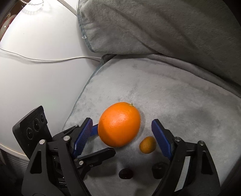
How much distance separates the camera from the small kumquat near 147,144 (mm)? Number only.
Answer:
113
Farther one, point 89,65 or the folded grey blanket near 165,30?
Answer:
point 89,65
Looking at this photo, what's the depth of the large orange near 119,124 (mm)? Number only.
Answer:
116
What's the as-the-crow-flies distance from the small kumquat near 147,144 to the folded grey blanket near 165,30 (mm)? Number only.
Answer:
164
how far the large orange near 119,124 from point 147,111
(in mm) Number only.
Answer:
61
Checking: how far is point 109,63 from my camera right now (mm)? Number only.
Answer:
269
Which is farther away in this picture, point 147,111 or point 94,52?
Answer:
point 94,52
Find the depth of point 97,108. (in mm) Number only.
Answer:
223
